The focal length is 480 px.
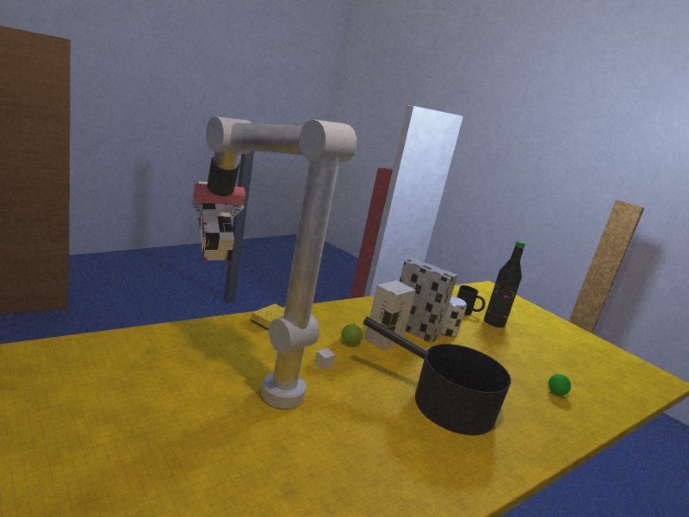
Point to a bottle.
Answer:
(505, 289)

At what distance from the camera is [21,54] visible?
7.513ft

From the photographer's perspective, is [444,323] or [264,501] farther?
[444,323]

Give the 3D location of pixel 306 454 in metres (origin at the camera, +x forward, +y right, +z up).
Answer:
(0.911, -0.073, -0.372)

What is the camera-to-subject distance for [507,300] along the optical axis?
161.6 centimetres

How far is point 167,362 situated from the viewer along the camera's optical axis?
3.604ft

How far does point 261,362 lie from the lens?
3.846 feet

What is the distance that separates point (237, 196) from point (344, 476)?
0.66 metres

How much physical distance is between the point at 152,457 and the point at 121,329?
45.0cm

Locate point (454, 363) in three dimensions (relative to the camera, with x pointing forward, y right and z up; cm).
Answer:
(122.1, 27.9, -26.6)

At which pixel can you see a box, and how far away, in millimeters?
[216, 232], 1121 millimeters

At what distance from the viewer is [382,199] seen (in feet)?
9.10

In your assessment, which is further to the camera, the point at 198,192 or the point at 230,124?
the point at 198,192

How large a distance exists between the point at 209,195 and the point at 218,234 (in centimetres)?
9.4

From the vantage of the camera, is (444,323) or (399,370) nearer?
(399,370)

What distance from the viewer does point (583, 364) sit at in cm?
151.1

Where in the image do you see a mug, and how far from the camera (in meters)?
(469, 298), 1.674 meters

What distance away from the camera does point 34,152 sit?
2.47 meters

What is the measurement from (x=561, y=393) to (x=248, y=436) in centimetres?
83.7

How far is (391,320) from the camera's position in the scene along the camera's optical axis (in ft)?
4.33
